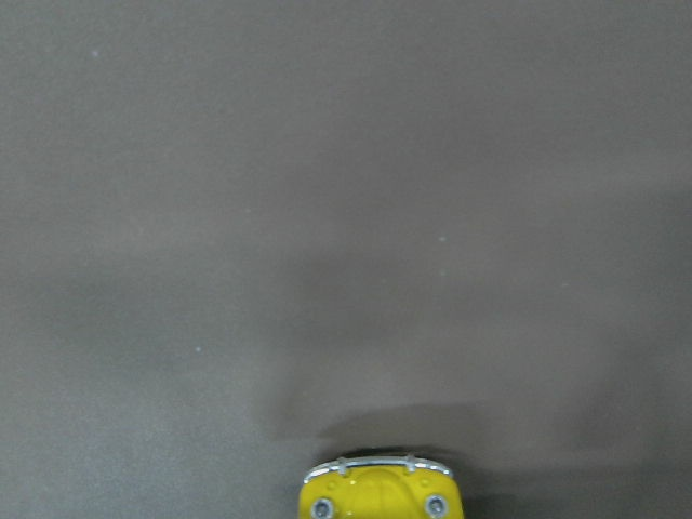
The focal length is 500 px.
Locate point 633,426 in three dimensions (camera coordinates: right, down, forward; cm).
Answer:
(8.6, 4.9, 15.0)

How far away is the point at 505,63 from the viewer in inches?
4.37

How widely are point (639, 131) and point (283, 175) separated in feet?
0.276

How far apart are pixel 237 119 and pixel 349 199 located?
0.106 ft

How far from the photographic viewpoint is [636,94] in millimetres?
113

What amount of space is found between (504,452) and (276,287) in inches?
3.44

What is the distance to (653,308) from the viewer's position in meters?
0.135

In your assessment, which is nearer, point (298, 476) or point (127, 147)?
point (127, 147)

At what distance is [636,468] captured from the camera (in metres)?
0.156

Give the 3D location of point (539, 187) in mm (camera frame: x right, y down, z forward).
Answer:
(47, -18, 122)

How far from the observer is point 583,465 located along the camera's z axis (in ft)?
0.511

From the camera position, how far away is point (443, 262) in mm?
130

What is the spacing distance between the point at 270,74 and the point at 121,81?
0.111 ft

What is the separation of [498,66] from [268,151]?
0.056 metres

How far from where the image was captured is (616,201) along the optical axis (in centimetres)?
12.3

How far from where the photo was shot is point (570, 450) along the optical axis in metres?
0.153

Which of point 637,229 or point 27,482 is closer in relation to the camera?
point 637,229

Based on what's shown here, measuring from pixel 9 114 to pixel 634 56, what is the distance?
0.143 meters

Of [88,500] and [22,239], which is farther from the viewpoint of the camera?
[88,500]

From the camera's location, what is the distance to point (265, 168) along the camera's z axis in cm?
12.1

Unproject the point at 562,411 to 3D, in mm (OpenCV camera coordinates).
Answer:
(64, 44, 148)
